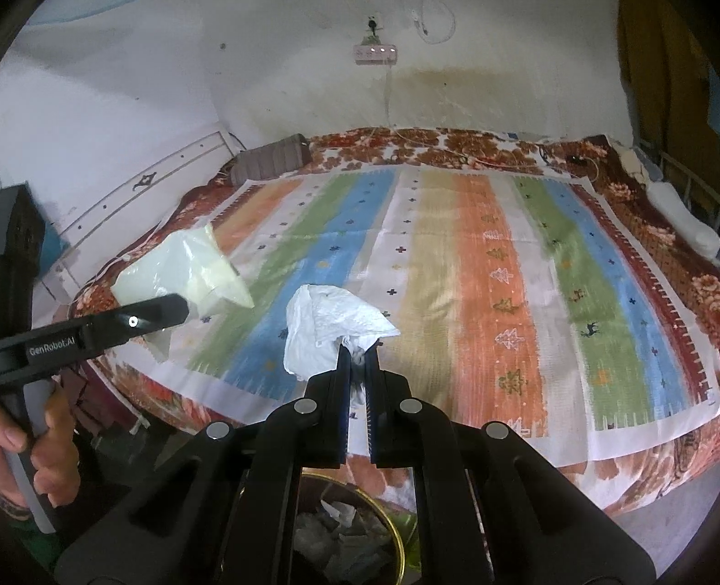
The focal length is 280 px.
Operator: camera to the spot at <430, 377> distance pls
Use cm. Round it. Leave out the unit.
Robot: 33
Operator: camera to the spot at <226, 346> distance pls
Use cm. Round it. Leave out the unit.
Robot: 42
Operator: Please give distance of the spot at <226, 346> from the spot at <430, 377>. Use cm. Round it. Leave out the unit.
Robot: 32
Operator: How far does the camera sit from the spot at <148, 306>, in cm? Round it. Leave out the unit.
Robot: 13
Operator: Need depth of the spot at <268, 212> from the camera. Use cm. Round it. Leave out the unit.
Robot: 80
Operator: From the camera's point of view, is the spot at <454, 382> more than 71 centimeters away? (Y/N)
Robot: N
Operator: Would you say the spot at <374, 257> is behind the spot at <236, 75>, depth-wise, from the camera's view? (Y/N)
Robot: N
